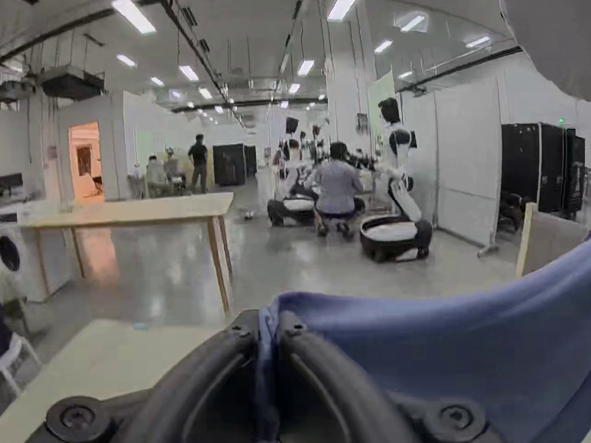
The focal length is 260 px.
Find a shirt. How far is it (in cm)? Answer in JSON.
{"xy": [336, 177], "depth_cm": 286.9}
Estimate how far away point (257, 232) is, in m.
3.60
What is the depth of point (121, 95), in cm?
569.4
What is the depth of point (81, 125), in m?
5.79
